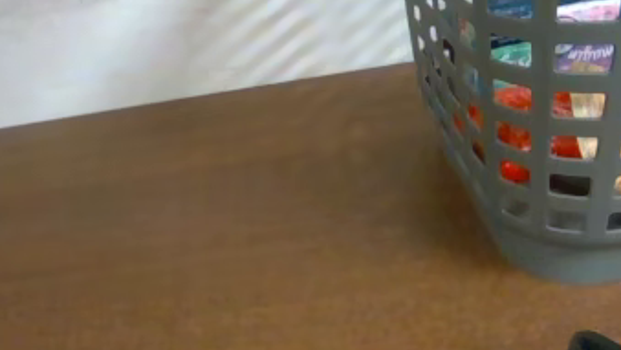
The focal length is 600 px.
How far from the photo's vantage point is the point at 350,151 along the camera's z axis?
0.489m

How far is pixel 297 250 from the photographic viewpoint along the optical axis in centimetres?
39.3

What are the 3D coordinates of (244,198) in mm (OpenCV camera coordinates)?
(-51, 18, 450)

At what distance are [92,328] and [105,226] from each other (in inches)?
4.21

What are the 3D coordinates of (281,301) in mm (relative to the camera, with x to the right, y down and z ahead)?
(-18, 75, 354)

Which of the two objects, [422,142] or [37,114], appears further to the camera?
[37,114]

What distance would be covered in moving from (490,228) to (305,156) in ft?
0.558

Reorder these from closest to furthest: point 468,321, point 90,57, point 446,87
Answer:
1. point 468,321
2. point 446,87
3. point 90,57

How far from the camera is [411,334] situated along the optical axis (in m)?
0.323

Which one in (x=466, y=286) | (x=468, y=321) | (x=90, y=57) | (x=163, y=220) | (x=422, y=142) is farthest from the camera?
(x=90, y=57)

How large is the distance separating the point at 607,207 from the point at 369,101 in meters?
0.296

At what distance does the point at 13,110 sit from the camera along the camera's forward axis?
0.616 metres

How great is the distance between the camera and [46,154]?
1.828 ft

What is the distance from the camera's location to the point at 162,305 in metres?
0.363

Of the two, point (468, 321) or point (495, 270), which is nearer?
point (468, 321)

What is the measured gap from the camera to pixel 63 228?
446 millimetres

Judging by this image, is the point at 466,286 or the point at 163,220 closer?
the point at 466,286

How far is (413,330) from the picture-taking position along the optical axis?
12.80 inches

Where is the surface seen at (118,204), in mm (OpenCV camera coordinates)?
(-153, 23, 465)

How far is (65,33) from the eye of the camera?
57.8 centimetres

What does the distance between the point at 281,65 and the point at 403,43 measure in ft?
0.422

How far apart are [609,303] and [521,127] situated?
0.115 m

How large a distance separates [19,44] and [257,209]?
33.2cm
